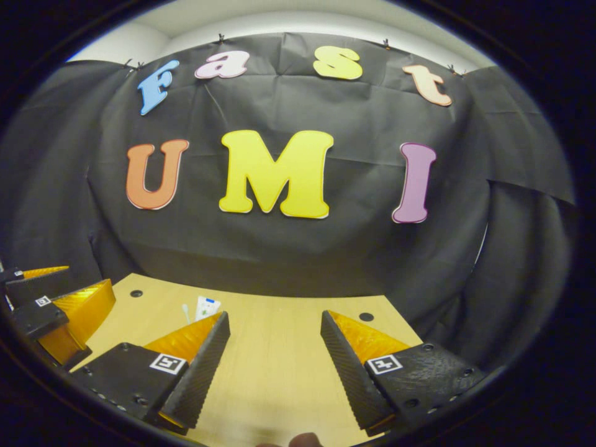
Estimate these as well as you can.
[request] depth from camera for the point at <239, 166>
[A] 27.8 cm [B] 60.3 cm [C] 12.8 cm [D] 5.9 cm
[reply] [B] 60.3 cm
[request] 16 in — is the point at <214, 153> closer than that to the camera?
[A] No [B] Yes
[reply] [A] No
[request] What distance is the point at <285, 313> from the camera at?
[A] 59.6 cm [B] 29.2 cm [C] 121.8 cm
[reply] [A] 59.6 cm
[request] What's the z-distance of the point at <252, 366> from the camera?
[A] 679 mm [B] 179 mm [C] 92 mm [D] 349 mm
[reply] [D] 349 mm
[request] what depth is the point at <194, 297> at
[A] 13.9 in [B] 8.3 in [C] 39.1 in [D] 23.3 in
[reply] [D] 23.3 in
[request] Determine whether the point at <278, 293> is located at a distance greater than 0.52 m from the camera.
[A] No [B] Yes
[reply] [B] Yes
